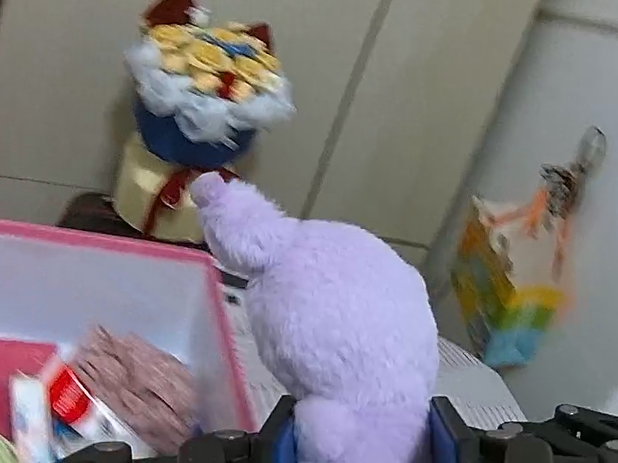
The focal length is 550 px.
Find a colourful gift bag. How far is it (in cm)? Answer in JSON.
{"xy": [512, 255], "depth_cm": 89.6}
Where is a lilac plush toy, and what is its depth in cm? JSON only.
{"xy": [373, 448], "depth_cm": 13.2}
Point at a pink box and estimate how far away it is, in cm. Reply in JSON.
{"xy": [4, 292], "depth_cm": 36.1}
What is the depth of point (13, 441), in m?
0.277
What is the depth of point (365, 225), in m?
1.260
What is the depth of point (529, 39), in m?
1.170
